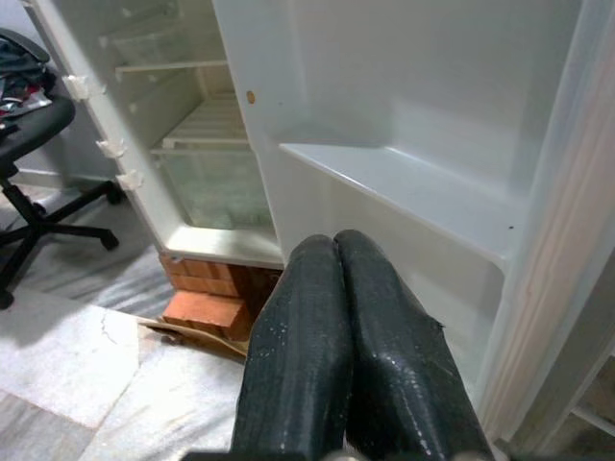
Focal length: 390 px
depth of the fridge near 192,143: 808 millimetres.
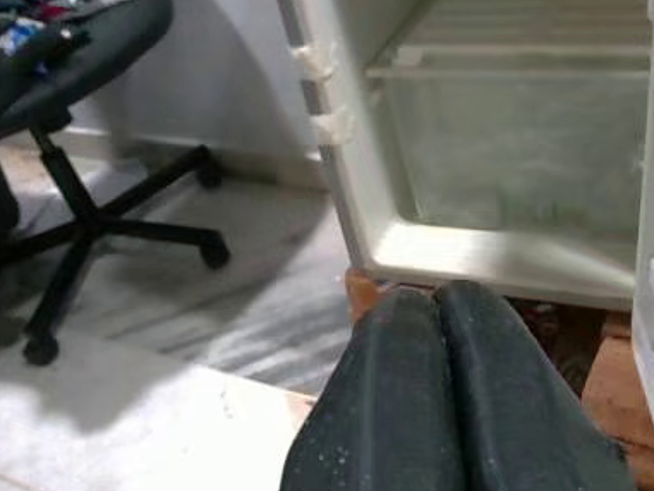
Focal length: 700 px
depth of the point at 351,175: 816 millimetres.
